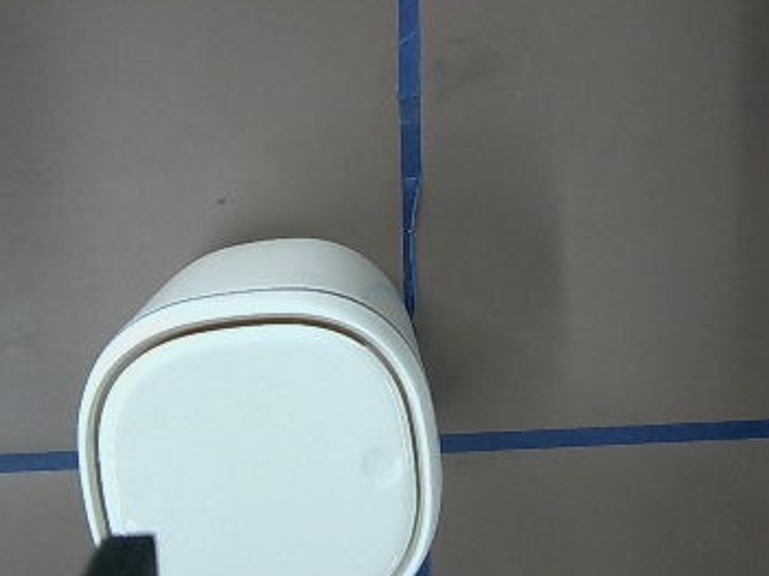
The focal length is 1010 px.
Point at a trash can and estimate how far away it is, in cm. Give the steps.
Position in the image: (264, 467)
Edge pixels: (79, 472), (433, 410)
Size in pixels = √((433 - 79)² + (472 - 410)²) = 359 px
Physical size ≈ 12.8 cm
Depth = focal length × physical size / size in pixels = 1010 × 12.8 / 359 = 36.0 cm
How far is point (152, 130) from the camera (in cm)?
47.7
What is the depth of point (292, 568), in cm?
36.7
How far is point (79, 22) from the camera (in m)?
0.47
